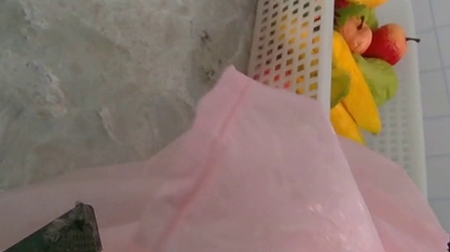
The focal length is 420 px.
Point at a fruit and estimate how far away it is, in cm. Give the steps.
Pixel: (390, 40)
Opposite edges: (385, 60), (400, 26)
Span in the image = √((400 − 385)² + (60 − 26)²) = 37 px
Physical span ≈ 4.7 cm
Distance from the camera = focal length × physical span ÷ span in the image = 420 × 4.7 ÷ 37 = 53.4 cm
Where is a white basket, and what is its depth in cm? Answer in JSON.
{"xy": [294, 29], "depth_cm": 36.5}
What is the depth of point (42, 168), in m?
0.23
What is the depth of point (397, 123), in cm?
51.8
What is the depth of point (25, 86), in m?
0.23
